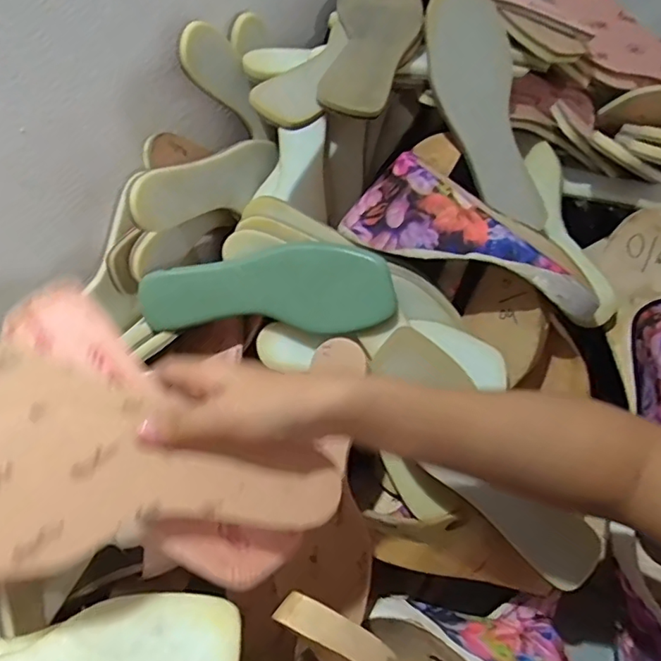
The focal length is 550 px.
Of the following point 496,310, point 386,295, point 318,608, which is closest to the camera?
point 318,608

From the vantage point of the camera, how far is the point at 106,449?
0.30m

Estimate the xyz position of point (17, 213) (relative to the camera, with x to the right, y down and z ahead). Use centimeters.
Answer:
(-26.1, -9.8, 45.3)

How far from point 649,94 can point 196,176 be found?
1.727ft

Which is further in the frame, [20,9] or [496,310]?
[496,310]

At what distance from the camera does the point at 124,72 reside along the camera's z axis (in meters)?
0.48

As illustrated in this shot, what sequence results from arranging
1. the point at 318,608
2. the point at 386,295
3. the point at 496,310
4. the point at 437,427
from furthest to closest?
the point at 496,310 → the point at 386,295 → the point at 318,608 → the point at 437,427

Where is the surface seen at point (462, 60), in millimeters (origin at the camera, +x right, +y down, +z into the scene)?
(123, -252, 529)

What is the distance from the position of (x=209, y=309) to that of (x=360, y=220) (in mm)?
166

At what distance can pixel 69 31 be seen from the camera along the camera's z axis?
0.43 m

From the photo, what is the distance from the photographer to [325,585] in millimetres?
413

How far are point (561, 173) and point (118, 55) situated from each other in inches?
18.12

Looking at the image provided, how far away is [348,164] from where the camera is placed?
591 mm

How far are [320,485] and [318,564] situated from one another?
11.7cm

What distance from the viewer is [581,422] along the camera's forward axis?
34.0cm

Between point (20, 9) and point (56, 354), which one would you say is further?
point (20, 9)

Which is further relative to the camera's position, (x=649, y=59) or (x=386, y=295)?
(x=649, y=59)

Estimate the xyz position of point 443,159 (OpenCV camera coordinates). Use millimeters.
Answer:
(112, -170, 561)

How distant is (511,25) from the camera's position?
572 mm

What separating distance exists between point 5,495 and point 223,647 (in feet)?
0.52

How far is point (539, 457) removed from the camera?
13.24 inches

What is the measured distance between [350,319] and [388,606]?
0.800ft

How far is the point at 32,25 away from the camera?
40.9 centimetres
